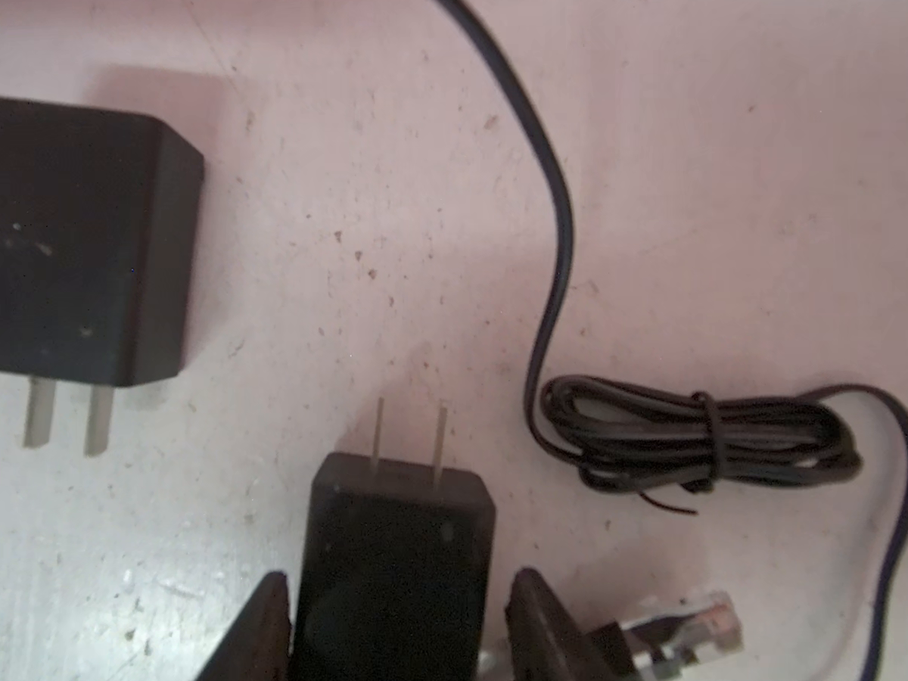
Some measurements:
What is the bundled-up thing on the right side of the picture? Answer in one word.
Cable
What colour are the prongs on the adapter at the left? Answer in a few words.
Silvery grey
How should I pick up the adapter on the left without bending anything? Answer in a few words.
Grip its body, not the prongs.
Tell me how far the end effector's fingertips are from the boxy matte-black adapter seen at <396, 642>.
0.7 cm in a straight line.
